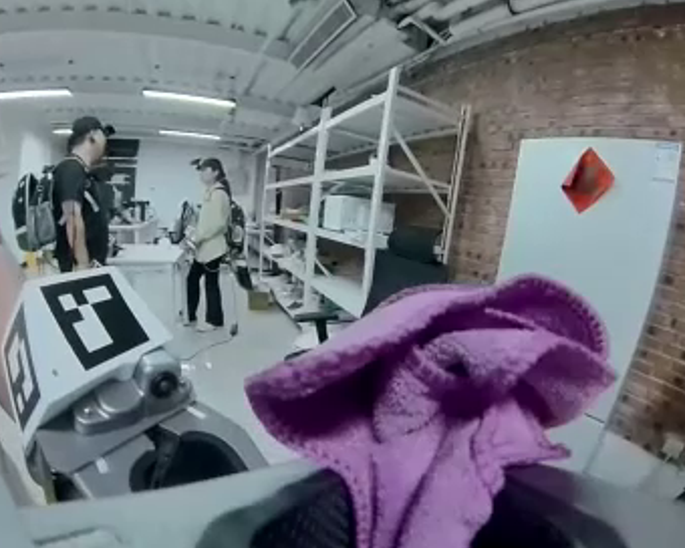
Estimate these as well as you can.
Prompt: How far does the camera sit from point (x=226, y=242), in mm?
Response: Looks like 2685 mm.

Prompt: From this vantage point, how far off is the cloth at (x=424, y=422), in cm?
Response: I'd estimate 8.5 cm.

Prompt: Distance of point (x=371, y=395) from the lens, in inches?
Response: It's roughly 3.7 in from the lens.

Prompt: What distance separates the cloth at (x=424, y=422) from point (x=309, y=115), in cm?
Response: It comes to 343.6 cm.

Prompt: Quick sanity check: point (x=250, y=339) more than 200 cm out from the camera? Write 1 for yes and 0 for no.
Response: 1

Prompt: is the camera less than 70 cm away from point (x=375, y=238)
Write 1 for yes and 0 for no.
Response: 0

